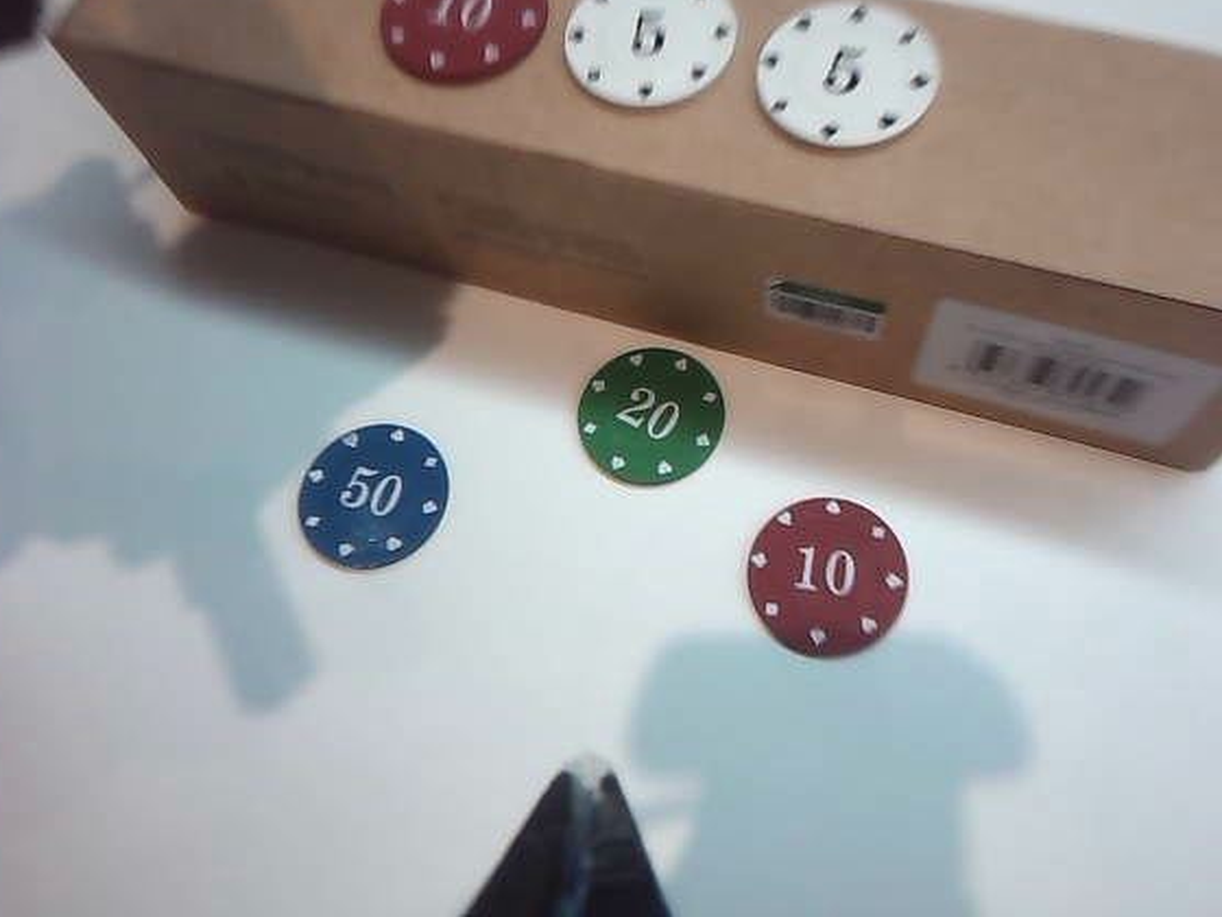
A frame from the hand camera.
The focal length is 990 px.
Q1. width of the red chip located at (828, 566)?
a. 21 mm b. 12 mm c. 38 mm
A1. c

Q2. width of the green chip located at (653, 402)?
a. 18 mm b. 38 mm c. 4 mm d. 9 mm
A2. b

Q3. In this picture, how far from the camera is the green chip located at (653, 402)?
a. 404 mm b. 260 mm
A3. b

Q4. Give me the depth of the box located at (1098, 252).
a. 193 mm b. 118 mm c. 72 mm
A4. a

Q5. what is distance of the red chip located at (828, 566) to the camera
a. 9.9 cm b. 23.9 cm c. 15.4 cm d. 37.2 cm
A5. b

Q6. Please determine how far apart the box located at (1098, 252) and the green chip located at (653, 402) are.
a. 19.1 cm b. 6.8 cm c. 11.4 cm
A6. c

